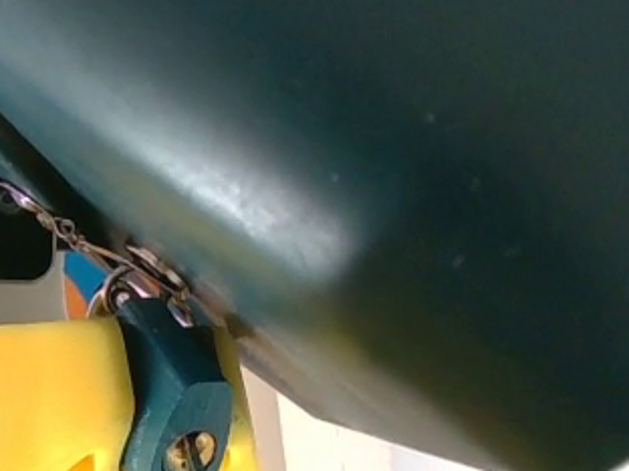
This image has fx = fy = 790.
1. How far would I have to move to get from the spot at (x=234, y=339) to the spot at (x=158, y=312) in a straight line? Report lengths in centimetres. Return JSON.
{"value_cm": 1.2}
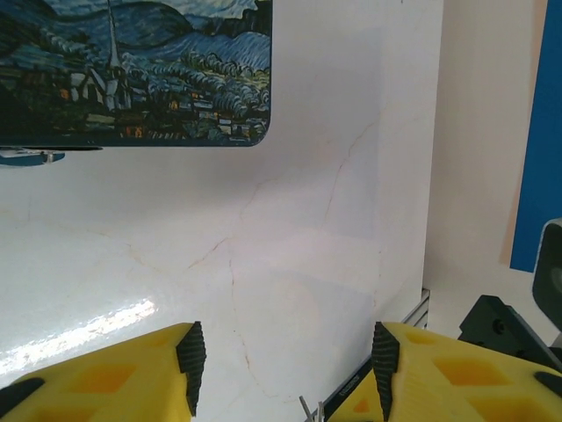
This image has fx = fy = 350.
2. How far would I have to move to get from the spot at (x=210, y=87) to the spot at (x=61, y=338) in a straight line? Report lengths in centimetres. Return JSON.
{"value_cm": 14.8}
